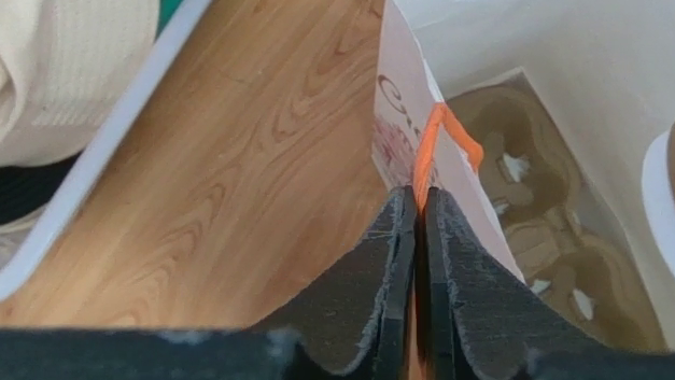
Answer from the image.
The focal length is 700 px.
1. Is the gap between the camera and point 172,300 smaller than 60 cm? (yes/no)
yes
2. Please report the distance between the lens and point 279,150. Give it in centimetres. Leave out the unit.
50.0
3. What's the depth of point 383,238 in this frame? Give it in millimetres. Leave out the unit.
112
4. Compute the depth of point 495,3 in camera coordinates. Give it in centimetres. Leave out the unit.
27.8
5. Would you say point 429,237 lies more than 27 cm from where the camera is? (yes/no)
no
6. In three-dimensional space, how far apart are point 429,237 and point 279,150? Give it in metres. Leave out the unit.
0.393
